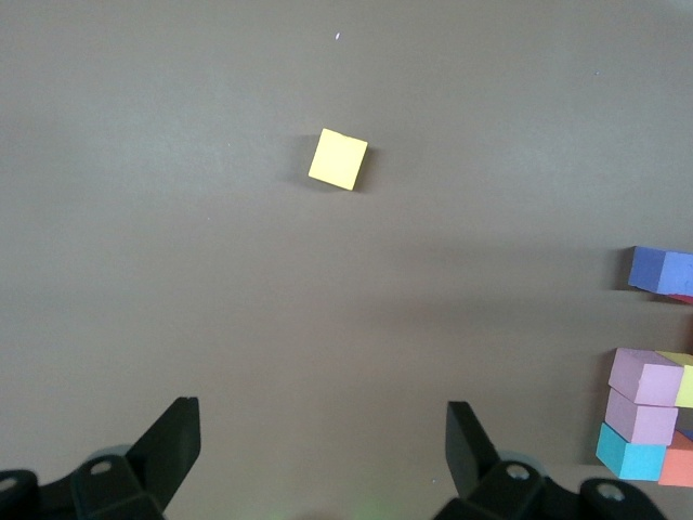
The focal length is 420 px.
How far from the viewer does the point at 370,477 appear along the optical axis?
0.673 m

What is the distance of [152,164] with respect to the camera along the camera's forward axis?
58.2cm

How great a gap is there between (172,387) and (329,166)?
0.412 m

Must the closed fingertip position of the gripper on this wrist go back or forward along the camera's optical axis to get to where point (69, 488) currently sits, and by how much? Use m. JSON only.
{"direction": "back", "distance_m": 0.061}

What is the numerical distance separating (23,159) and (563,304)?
80.6 cm

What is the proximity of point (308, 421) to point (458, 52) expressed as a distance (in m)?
0.582

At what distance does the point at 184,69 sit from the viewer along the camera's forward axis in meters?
0.562

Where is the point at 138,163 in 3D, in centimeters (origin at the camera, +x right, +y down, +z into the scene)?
(-29.5, -14.1, 58.1)

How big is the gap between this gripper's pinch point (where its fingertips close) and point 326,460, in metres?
0.562

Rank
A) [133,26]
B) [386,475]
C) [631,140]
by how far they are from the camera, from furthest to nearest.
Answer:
[386,475] > [631,140] > [133,26]

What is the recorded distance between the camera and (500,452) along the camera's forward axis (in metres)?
0.672

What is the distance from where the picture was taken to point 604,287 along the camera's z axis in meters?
0.629

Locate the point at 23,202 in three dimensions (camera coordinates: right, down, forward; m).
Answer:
(-0.461, -0.088, 0.587)

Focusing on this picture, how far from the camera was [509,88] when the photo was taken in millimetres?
576

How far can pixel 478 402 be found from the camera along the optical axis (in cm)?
65.6

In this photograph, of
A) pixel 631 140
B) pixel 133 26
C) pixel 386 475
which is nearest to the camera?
pixel 133 26

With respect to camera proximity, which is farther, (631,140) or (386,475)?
(386,475)

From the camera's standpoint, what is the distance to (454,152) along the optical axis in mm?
590

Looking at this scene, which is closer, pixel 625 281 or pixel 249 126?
pixel 249 126

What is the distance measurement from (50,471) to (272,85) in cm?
68.6

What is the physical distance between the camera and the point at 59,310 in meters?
0.615

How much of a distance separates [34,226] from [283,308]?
1.221 ft

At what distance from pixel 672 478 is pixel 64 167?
0.998 meters

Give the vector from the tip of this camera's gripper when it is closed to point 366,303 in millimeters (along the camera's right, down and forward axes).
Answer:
(35, -4, 460)

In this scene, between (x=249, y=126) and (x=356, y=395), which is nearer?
(x=249, y=126)

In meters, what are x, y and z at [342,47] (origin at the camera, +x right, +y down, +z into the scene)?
(-0.010, -0.293, 0.562)

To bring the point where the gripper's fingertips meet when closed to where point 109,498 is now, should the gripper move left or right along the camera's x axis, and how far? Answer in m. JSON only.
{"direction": "left", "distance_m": 0.044}
